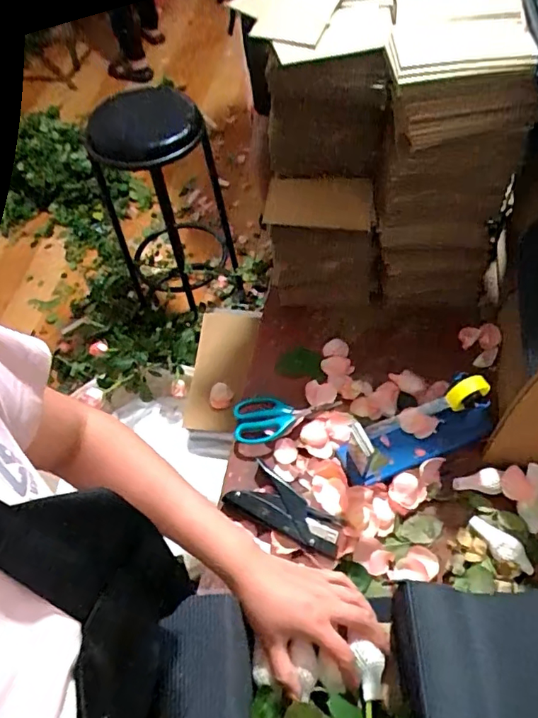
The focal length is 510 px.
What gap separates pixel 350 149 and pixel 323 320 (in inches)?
10.78

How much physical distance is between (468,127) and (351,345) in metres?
0.356

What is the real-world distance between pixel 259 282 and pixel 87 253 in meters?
0.751

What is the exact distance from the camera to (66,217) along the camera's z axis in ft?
6.940

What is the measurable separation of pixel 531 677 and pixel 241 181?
202.1cm

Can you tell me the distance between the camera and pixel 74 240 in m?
2.077

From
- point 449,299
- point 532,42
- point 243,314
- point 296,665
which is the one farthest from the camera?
point 243,314

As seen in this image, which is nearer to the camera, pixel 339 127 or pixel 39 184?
pixel 339 127

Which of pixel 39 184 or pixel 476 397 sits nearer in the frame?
pixel 476 397

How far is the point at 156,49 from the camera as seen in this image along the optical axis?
2478mm

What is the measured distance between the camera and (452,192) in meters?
0.667

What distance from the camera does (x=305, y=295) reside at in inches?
31.90

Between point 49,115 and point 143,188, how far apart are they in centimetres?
50.1

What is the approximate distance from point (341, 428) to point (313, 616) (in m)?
0.268

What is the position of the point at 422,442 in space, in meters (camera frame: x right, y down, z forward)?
(0.204, 0.111, 0.675)

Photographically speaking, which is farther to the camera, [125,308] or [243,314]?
[125,308]

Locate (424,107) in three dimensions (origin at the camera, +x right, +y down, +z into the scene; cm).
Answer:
(16.9, -27.3, 55.1)

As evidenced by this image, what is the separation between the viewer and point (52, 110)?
2.146 metres

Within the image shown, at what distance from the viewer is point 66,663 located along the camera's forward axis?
0.878ft

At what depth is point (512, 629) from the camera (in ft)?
1.654

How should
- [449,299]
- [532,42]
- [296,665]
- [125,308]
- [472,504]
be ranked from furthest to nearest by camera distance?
[125,308]
[449,299]
[472,504]
[532,42]
[296,665]

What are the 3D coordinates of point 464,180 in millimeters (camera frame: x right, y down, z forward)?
(248, -226, 645)

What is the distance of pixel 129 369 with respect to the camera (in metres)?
1.235
